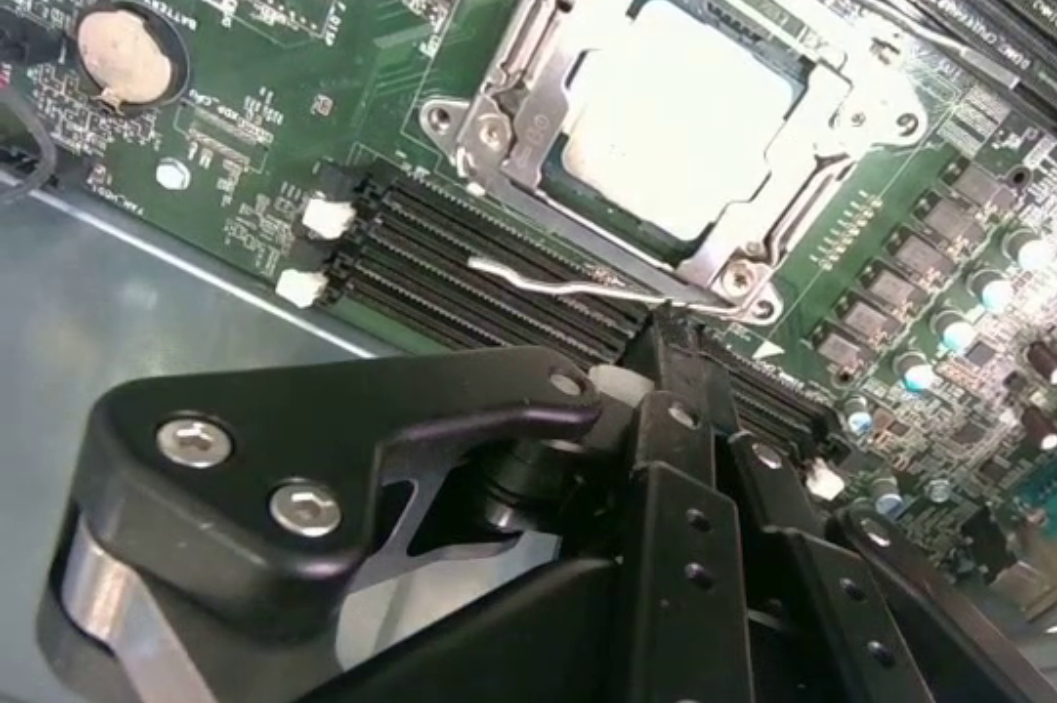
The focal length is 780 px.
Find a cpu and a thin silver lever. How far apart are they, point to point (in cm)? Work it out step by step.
Cpu: pixel (676, 114), depth ≈ 17.2 cm
Thin silver lever: pixel (585, 288), depth ≈ 20.1 cm
Difference across the image ≈ 4.1 cm
Depth difference = 20.1 − 17.2 = 2.9 cm
Straight-line distance = √(difference across the image² + depth difference²) = √(4.1² + 2.9²) = 5.0 cm
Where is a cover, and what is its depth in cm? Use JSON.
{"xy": [862, 94], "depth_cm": 17.4}
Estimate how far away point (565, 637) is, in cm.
7.6
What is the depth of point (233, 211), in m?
0.20
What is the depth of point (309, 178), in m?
0.19
